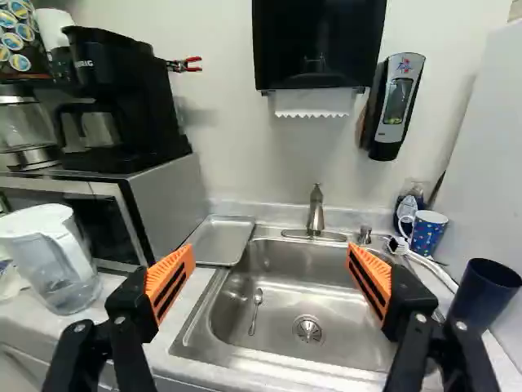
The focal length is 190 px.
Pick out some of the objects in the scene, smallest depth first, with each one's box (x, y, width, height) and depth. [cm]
black paper towel dispenser: [252, 0, 135, 91]; 44.2 cm
silver microwave: [0, 154, 209, 117]; 50.8 cm
silver faucet: [306, 183, 19, 53]; 52.6 cm
black coffee maker: [54, 26, 138, 147]; 56.1 cm
blue mug: [398, 210, 51, 46]; 61.3 cm
white dish brush: [387, 237, 71, 56]; 65.6 cm
stainless steel sink: [170, 226, 226, 155]; 75.1 cm
metal spoon: [248, 288, 15, 48]; 75.8 cm
metal baking tray: [184, 215, 70, 51]; 76.1 cm

